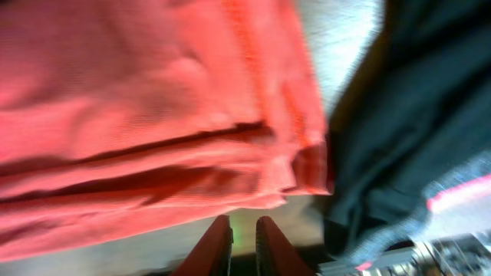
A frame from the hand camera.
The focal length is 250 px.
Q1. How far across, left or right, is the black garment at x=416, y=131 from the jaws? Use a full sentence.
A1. In the left-right direction, the black garment at x=416, y=131 is displaced from the claw by 8.7 cm right.

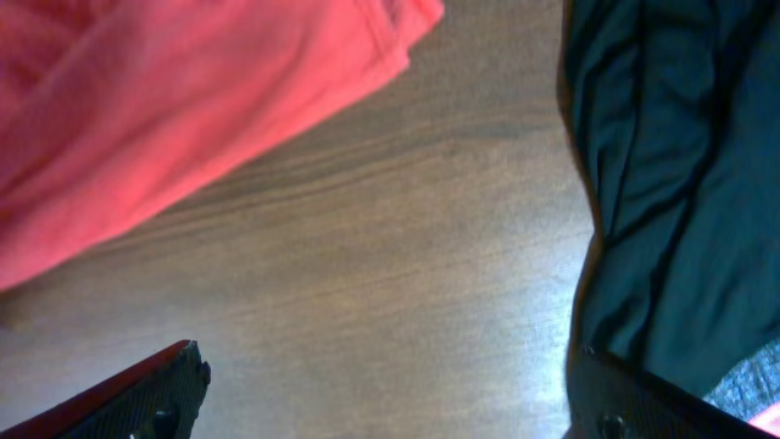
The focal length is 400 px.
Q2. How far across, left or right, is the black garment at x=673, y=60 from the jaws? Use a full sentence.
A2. In the left-right direction, the black garment at x=673, y=60 is displaced from the claw by 16.8 cm right.

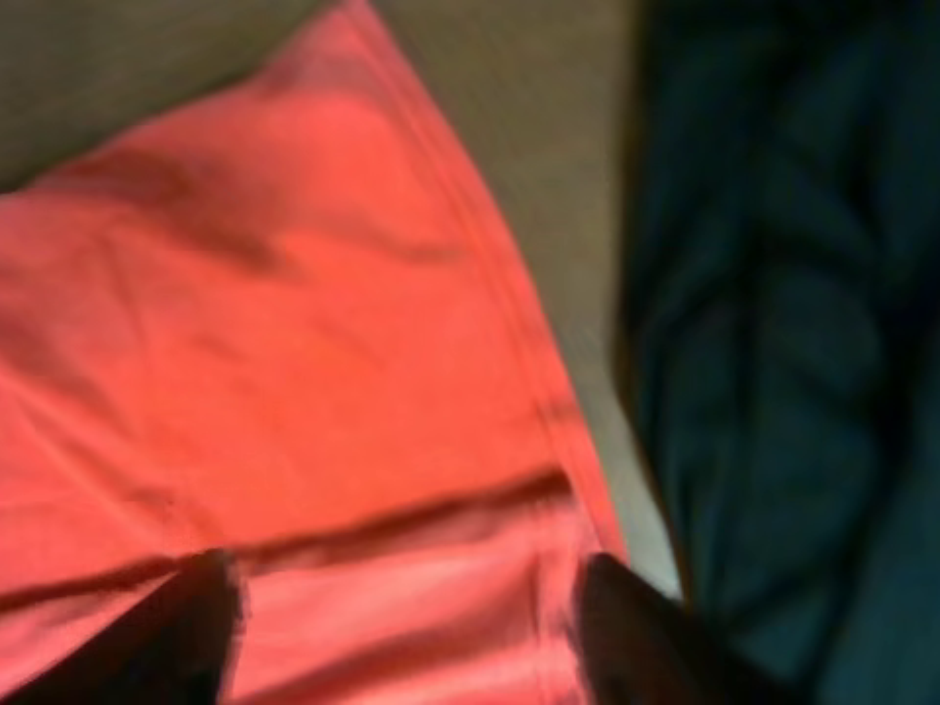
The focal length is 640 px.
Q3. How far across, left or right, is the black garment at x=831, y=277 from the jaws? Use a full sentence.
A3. In the left-right direction, the black garment at x=831, y=277 is displaced from the claw by 13.8 cm right.

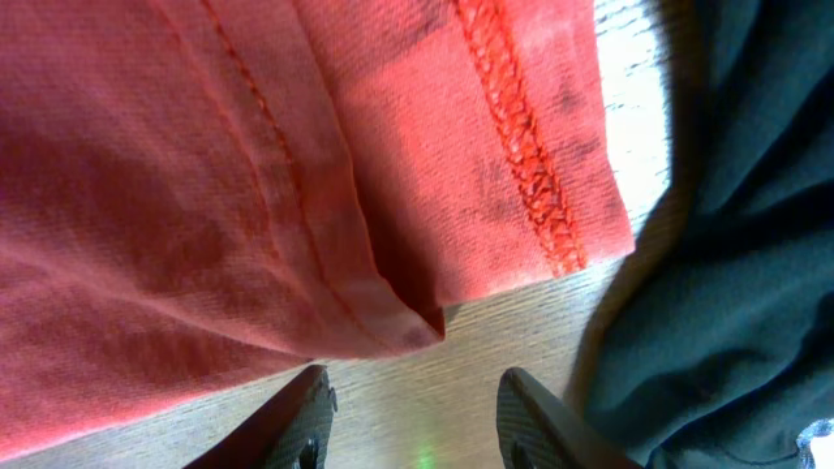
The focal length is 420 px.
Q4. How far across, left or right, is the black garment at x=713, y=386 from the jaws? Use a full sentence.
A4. In the left-right direction, the black garment at x=713, y=386 is displaced from the claw by 7.5 cm right.

